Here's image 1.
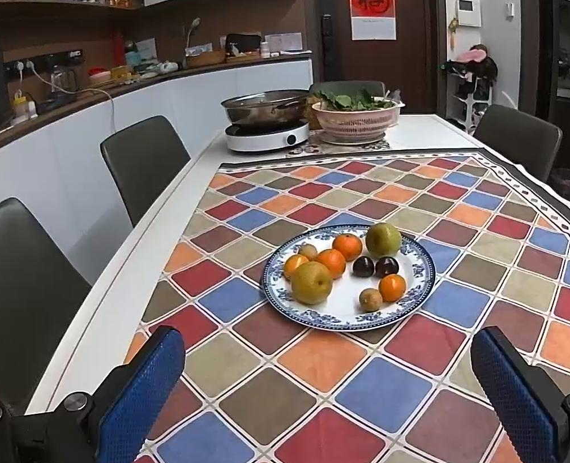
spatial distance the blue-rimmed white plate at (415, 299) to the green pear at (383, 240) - 0.098 meters.
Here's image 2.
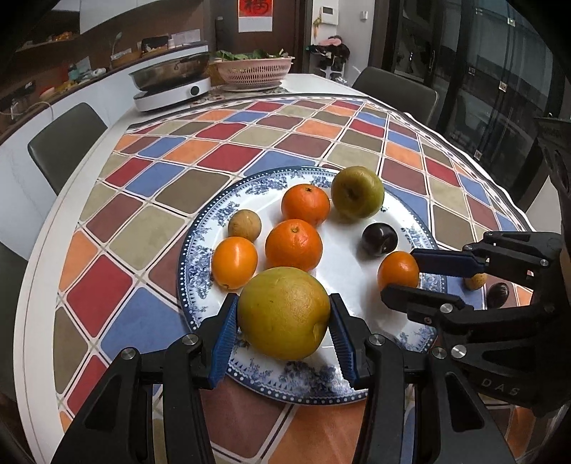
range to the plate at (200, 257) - 0.158 meters.
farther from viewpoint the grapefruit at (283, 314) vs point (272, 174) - Point (272, 174).
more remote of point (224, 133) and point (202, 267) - Point (224, 133).
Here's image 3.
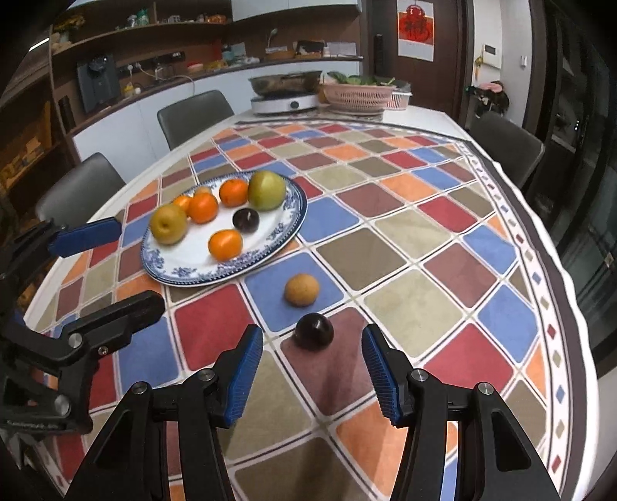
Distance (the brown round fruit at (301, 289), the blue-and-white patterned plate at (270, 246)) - 0.065 meters.
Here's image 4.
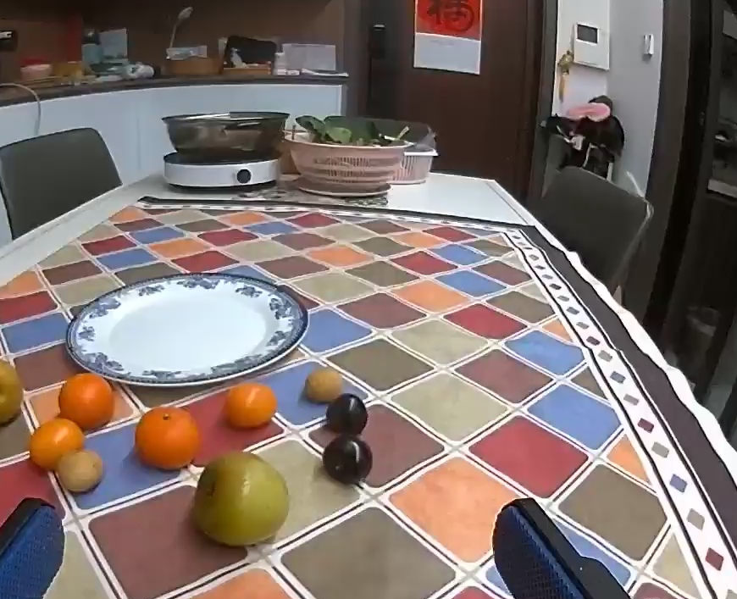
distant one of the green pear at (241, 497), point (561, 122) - Point (561, 122).
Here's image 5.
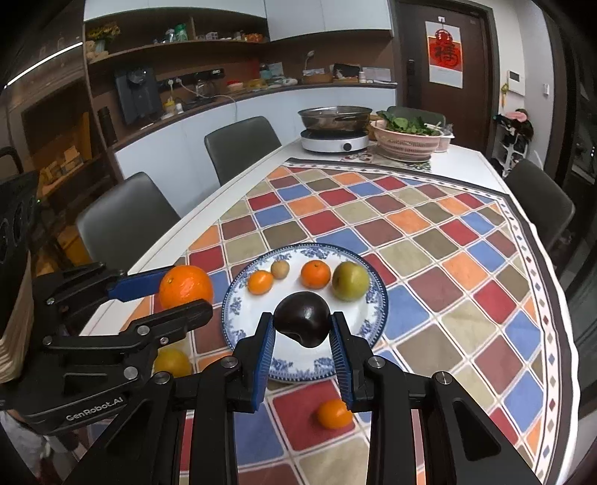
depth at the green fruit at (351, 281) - 0.268 meters.
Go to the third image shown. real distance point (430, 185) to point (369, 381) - 0.301 meters.
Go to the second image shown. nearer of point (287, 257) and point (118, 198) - Point (287, 257).
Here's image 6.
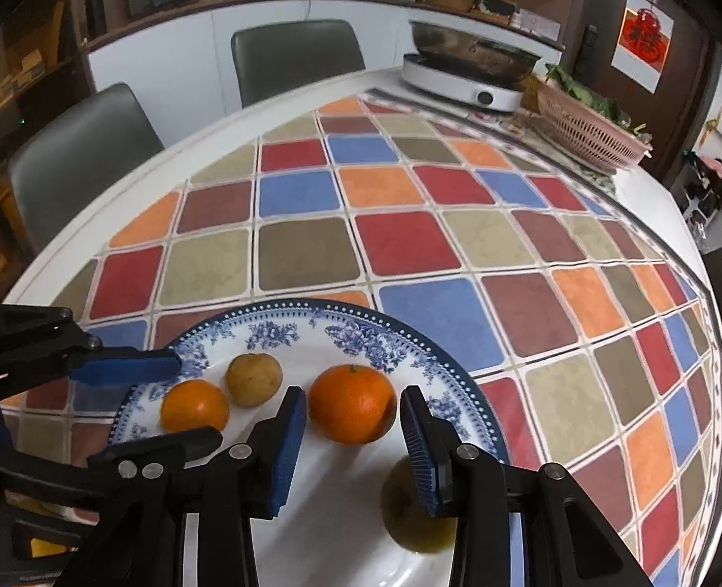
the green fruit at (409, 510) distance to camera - 0.092 meters.
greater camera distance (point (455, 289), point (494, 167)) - Point (494, 167).
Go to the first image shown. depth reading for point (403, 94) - 2.367 meters.
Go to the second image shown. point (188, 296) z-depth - 0.136 meters.
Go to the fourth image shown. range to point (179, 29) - 2.122 meters.
